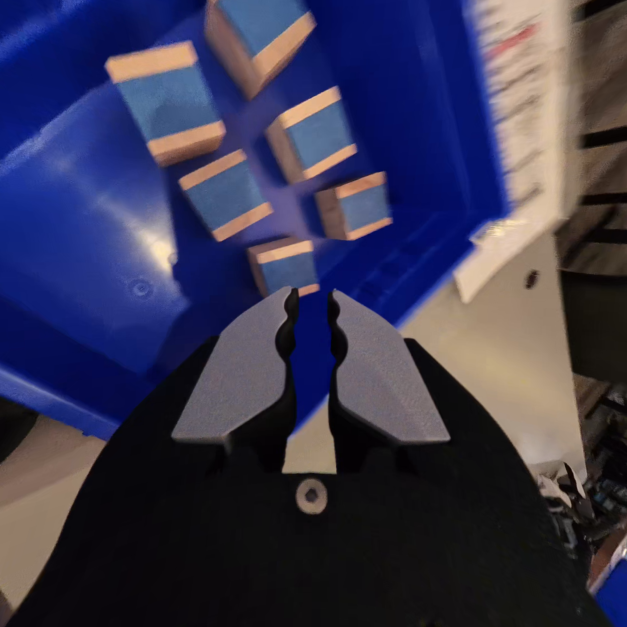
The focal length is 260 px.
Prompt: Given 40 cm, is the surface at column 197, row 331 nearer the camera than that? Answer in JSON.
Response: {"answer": true}

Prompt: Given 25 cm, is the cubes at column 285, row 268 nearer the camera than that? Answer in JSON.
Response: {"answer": true}

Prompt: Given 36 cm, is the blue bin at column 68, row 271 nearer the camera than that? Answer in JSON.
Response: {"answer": true}

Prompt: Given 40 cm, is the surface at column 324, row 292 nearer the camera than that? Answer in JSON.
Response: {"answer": true}

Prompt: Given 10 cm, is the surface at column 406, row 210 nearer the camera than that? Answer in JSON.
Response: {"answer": false}

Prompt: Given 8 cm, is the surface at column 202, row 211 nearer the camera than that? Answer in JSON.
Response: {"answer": false}

